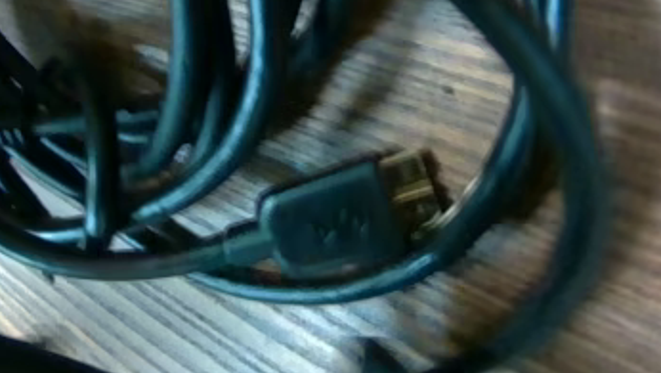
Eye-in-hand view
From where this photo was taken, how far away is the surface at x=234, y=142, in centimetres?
9.1 cm.

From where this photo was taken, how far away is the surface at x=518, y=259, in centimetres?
9.5 cm.

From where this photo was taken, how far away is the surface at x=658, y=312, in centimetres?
8.8 cm.

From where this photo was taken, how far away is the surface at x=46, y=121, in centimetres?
12.2 cm.

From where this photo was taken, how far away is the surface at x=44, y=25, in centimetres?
13.6 cm.

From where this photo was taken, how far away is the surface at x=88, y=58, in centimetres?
13.1 cm.

